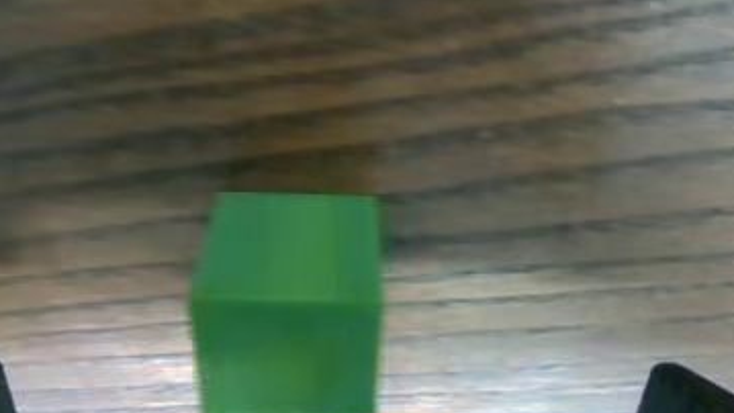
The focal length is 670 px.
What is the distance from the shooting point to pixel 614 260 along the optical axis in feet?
0.387

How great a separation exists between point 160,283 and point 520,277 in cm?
6.3

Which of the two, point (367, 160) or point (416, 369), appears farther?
point (416, 369)

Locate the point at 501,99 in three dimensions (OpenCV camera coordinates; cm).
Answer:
(2.0, -1.6, 10.1)

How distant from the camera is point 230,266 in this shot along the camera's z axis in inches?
3.62

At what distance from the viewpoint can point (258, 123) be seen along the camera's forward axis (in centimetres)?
10.2

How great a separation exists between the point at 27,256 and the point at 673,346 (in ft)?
0.389

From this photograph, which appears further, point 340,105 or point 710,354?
point 710,354

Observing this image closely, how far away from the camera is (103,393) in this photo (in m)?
0.132

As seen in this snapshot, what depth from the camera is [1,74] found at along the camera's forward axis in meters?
0.096

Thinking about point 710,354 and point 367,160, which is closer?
point 367,160

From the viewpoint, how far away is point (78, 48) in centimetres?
9.5

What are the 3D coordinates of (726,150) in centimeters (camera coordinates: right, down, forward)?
(5.6, -0.9, 10.7)

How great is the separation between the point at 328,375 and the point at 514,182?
4.3 centimetres

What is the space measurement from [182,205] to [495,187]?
51 millimetres

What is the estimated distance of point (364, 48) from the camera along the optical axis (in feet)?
0.316

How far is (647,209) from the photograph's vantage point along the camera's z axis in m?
0.113

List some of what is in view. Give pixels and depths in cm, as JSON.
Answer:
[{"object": "green cube", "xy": [289, 309], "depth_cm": 8.7}]
